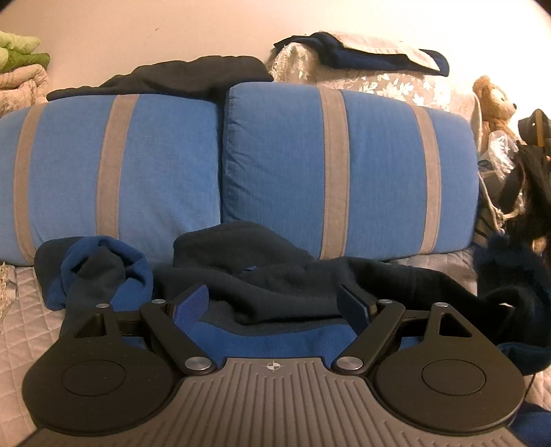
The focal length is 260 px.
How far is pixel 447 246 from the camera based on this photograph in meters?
0.460

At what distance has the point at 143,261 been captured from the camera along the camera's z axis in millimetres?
301

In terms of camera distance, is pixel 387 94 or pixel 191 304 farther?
pixel 387 94

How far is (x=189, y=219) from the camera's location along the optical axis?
0.376m

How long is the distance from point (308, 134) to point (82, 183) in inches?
14.77

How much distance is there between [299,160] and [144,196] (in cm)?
24.6

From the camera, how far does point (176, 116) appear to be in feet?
1.213

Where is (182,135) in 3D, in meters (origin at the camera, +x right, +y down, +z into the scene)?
(-0.147, -0.151, 0.373)

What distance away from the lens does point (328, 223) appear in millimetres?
408

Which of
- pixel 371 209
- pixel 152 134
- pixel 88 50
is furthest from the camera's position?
pixel 88 50

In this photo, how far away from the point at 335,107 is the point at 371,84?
0.194m

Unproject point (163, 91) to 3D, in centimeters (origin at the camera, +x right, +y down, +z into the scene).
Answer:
(-19.1, -23.9, 36.7)

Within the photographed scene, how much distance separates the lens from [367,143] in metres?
0.400

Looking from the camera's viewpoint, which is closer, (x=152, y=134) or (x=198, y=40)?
(x=152, y=134)

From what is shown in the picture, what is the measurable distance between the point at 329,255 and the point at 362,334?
0.356 m

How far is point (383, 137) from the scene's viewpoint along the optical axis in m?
0.404

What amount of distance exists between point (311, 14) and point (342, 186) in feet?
1.936

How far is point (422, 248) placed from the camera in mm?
451

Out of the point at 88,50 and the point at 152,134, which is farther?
the point at 88,50

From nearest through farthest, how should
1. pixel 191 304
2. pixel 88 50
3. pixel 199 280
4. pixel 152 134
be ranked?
1. pixel 191 304
2. pixel 199 280
3. pixel 152 134
4. pixel 88 50

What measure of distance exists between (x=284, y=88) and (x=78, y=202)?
0.395 m

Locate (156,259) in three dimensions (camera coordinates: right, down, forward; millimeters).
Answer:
(-186, 48, 375)

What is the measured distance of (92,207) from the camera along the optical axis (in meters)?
0.327
